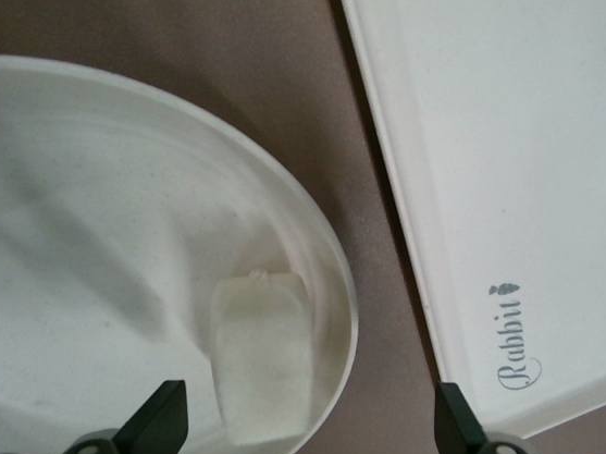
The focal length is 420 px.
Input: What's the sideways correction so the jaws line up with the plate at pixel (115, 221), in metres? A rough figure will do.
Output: The left/right displacement of the plate at pixel (115, 221) relative to the tool tip is 0.07 m left.
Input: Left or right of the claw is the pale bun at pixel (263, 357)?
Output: Relative to my fingers, the pale bun at pixel (263, 357) is on my left.
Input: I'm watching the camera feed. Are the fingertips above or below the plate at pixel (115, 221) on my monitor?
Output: The fingertips appear below the plate at pixel (115, 221) in the picture.
